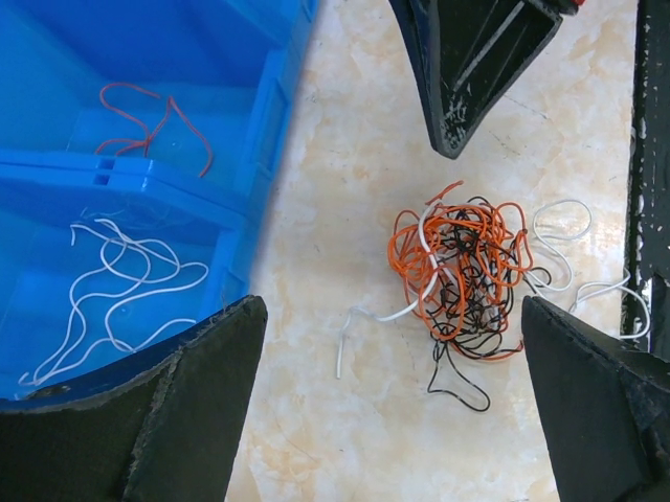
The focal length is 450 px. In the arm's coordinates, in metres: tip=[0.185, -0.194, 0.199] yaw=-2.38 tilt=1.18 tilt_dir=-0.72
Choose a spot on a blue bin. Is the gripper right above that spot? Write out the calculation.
Blue bin: pixel (34, 52)
Spot straight below the gripper: (447, 354)
Offset right in the picture ~ -0.333 m
Offset up in the picture ~ 0.248 m
Picture right, in the arm's axes = (cos(yaw), sin(yaw)) = (cos(-2.38), sin(-2.38)) = (-0.724, -0.690)
Picture up, in the arm's axes = (-sin(yaw), cos(yaw)) = (0.690, -0.724)
Move = offset right * picture right + offset up * picture up = -0.333 * (-0.724, -0.690) + 0.248 * (0.690, -0.724) = (0.412, 0.050) m
Target = tip + move = (0.185, -0.194) + (0.412, 0.050) = (0.597, -0.144) m
Distance to move = sqrt(0.412**2 + 0.050**2) = 0.415 m
Lined up (within 0.02 m)? 0.415 >= 0.02, so no
